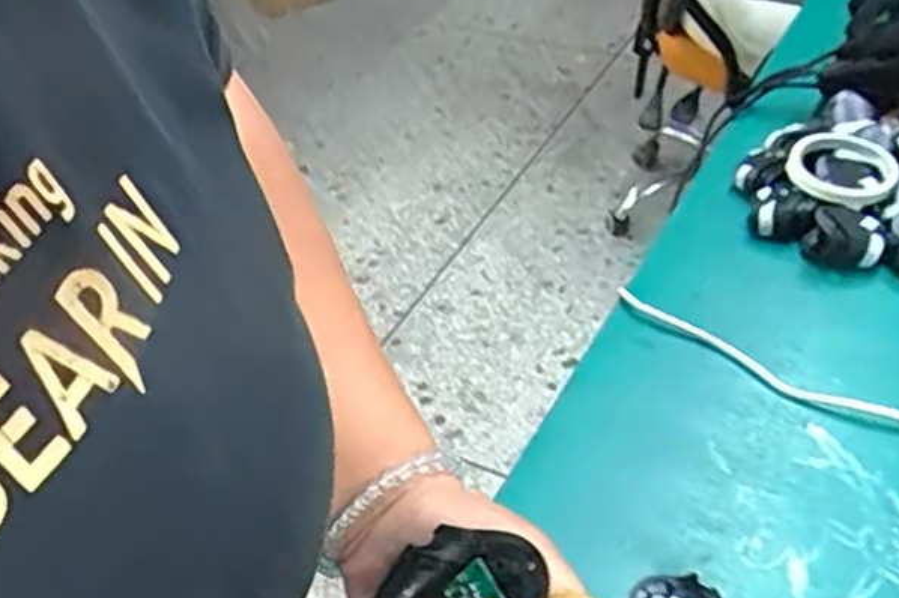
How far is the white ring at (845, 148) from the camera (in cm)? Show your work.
Endpoints: (789, 151), (895, 187)
Physical size ≈ 9.7 cm
Size in pixels = √((895 - 789)² + (187 - 151)²) = 112 px
Focal length ≈ 860 px
Distance = focal length × physical size / size in pixels = 860 × 9.7 / 112 = 74.5 cm
